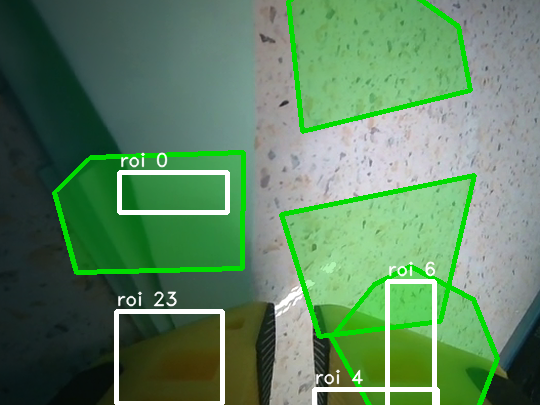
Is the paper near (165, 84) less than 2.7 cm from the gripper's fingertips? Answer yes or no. No.
